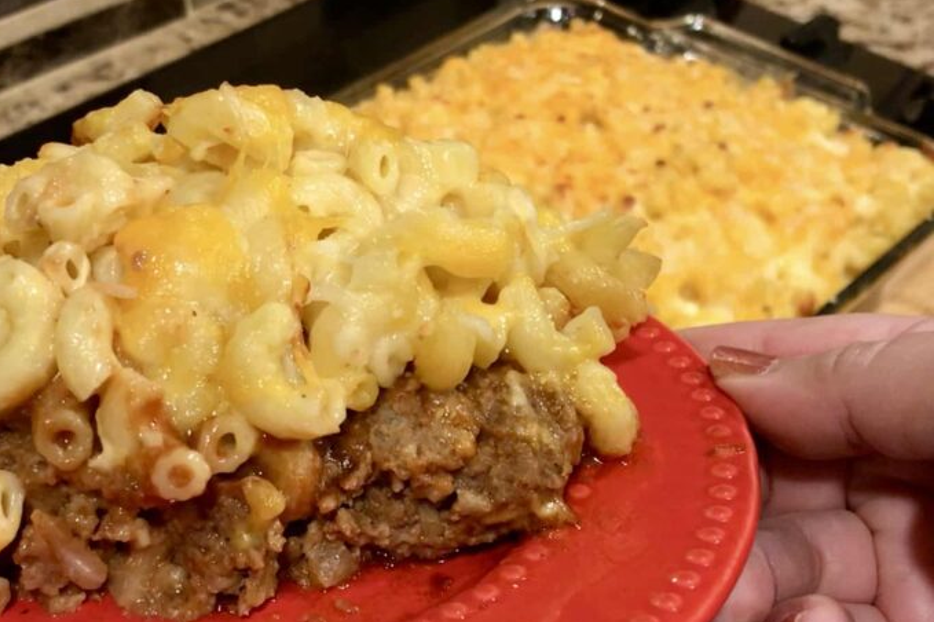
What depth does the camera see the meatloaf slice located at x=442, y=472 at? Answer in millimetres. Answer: approx. 483mm
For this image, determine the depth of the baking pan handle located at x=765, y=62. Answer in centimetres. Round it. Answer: approx. 87cm
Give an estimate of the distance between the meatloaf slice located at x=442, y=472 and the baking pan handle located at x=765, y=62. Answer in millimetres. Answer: approx. 448mm
